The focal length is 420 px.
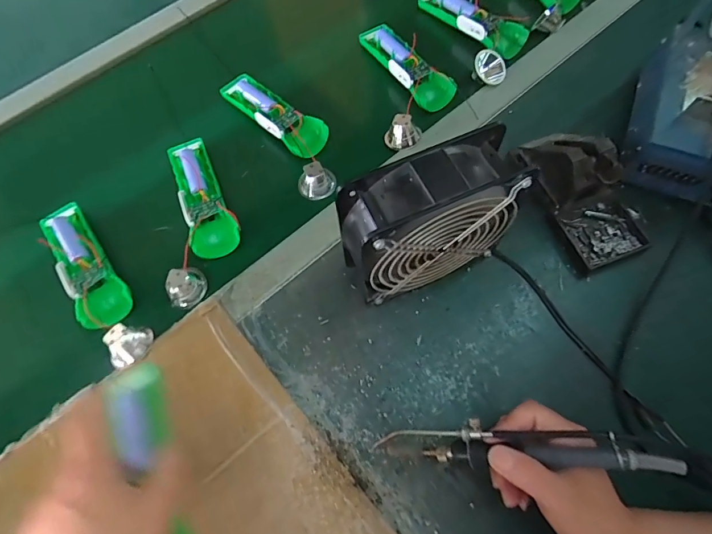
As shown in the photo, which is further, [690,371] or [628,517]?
[690,371]

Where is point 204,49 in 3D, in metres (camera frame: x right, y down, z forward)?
(-0.303, -0.433, 0.836)

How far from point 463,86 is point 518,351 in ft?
1.114

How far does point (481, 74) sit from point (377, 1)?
430 mm

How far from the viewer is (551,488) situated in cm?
28.6

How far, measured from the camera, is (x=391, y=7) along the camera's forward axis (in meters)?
0.782

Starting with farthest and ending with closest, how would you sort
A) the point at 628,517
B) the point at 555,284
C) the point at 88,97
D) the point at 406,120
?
the point at 88,97 → the point at 406,120 → the point at 555,284 → the point at 628,517

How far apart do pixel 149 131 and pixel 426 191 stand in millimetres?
720

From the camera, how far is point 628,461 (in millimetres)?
276

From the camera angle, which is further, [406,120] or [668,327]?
[406,120]

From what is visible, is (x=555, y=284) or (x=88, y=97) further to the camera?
(x=88, y=97)

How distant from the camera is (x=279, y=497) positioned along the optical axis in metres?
0.352

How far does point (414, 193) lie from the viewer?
30.4 cm

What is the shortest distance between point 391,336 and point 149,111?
2.260 ft

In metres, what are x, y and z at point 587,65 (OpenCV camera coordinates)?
(0.259, -0.226, 0.476)

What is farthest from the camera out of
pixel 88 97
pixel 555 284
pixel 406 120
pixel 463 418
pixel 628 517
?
pixel 88 97

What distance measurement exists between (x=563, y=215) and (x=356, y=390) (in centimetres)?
27.1

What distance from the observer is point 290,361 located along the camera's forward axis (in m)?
0.402

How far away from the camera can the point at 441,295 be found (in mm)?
423

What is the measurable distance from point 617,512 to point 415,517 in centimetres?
14.6

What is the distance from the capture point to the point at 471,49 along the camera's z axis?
53.6cm

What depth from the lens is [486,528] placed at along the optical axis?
33.7 centimetres

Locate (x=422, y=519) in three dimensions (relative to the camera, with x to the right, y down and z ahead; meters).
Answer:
(0.053, 0.205, 0.344)
